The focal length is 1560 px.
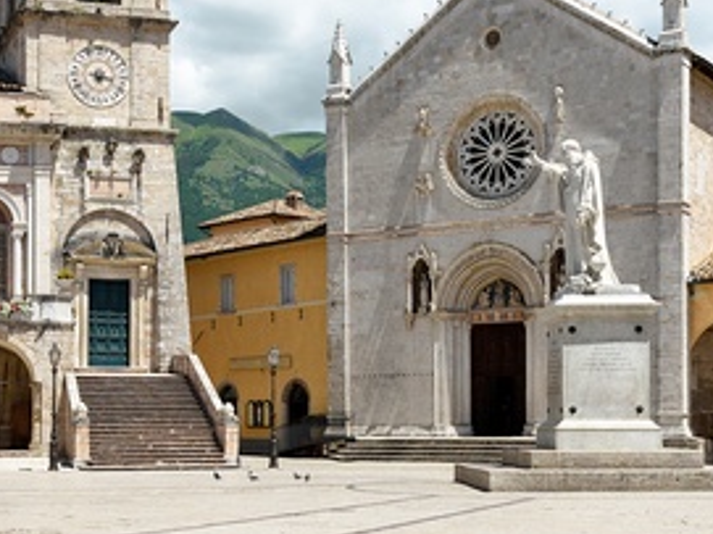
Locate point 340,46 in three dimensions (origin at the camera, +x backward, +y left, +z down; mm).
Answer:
(-46642, 469, -6639)

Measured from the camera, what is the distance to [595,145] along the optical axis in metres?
41.9

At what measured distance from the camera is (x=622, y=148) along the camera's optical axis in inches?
1635

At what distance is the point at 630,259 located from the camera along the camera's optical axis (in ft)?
135

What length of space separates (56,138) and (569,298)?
21.9 metres

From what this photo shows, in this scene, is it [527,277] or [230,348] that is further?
[230,348]

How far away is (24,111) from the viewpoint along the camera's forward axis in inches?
1734

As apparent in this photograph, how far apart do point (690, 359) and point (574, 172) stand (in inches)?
561

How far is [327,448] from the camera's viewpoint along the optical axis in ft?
149

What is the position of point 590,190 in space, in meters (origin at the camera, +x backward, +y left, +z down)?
(-27.74, -4.06, -1.35)

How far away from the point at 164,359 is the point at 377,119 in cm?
944

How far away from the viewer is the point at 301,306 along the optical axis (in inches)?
2013

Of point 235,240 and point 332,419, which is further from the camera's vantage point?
point 235,240

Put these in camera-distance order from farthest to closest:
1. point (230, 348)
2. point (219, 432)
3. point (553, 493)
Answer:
point (230, 348), point (219, 432), point (553, 493)

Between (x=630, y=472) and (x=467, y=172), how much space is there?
63.5ft

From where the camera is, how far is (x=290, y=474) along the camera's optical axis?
34839 mm

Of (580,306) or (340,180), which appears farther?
(340,180)

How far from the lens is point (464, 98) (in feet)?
145

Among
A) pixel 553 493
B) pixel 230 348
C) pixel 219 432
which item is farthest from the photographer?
pixel 230 348

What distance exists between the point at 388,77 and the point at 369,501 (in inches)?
919

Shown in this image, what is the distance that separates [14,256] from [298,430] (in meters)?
11.4

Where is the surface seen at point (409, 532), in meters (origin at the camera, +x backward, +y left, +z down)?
(-18.30, -0.58, 3.05)

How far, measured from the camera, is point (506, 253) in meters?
43.1
